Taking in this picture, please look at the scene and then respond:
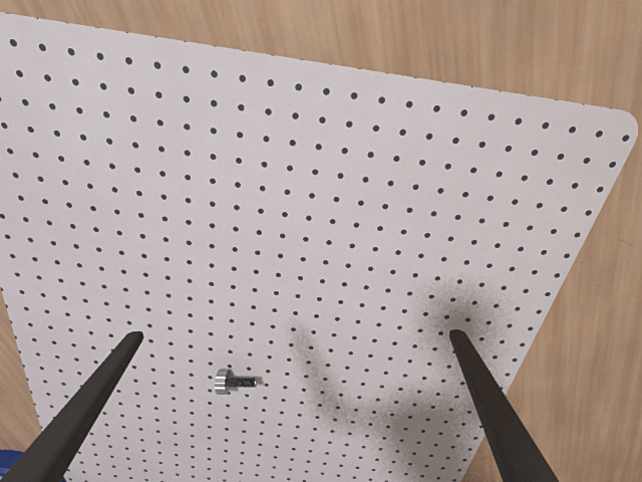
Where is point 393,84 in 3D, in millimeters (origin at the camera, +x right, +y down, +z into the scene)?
(40, -86, 221)

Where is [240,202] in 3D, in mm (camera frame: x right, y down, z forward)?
(-52, -25, 258)

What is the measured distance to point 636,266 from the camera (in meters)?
0.269

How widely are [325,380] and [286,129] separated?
0.205 m

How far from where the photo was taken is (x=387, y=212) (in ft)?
0.844

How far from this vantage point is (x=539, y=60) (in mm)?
213

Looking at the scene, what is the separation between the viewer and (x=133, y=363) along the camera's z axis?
33.0 centimetres

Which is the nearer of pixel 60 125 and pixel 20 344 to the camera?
pixel 60 125

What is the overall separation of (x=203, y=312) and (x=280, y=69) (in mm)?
182

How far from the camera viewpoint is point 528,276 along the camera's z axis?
27.5 cm

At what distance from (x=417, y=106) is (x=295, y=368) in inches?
8.56

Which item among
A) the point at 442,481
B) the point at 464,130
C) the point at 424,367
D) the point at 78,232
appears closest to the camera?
the point at 464,130

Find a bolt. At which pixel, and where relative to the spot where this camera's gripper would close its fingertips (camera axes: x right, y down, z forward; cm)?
(228, 381), offset (-6.5, 8.1, 18.6)

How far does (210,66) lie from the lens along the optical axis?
0.221 m

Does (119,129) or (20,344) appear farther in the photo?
(20,344)

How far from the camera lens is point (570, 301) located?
284mm

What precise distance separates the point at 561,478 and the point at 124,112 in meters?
0.476

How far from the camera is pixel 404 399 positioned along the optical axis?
33.6 centimetres
